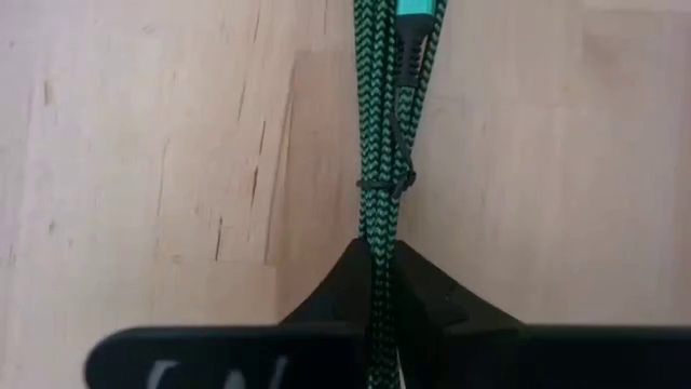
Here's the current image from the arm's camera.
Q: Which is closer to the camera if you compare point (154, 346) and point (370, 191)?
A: point (154, 346)
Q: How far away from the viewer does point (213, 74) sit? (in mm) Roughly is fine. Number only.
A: 116
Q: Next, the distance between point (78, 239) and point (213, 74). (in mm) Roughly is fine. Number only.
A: 72
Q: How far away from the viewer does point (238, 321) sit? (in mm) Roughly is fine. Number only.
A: 113
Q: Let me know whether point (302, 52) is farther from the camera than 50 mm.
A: Yes
